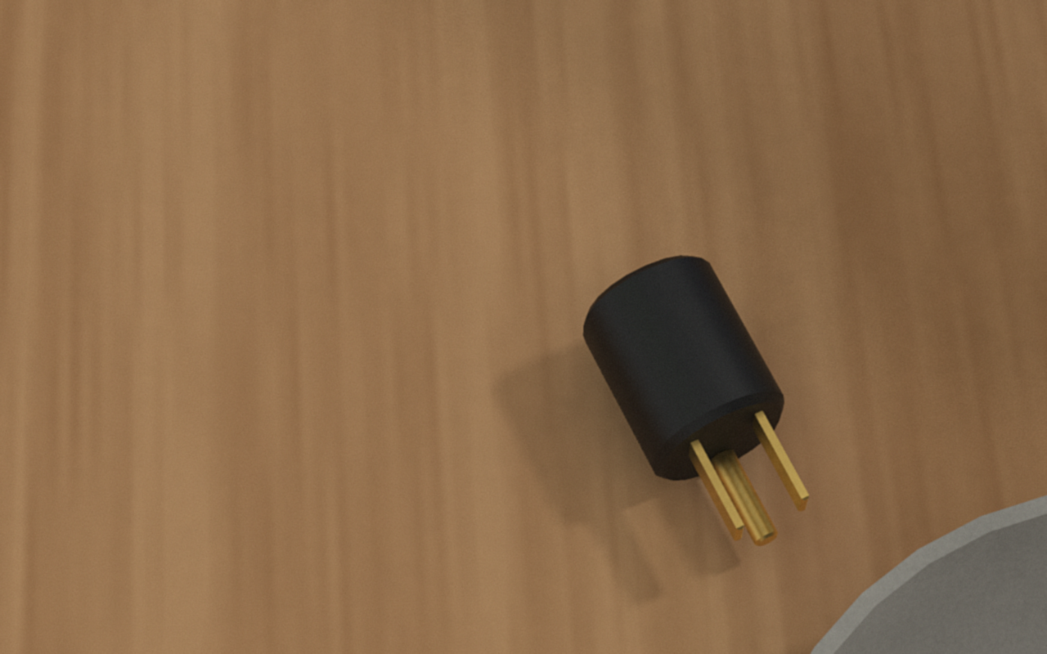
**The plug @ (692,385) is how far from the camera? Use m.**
0.434

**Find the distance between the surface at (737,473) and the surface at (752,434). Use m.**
0.008

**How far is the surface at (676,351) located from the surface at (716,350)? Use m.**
0.007

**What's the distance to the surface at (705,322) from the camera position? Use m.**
0.439

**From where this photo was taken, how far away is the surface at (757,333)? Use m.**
0.469

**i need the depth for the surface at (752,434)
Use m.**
0.448

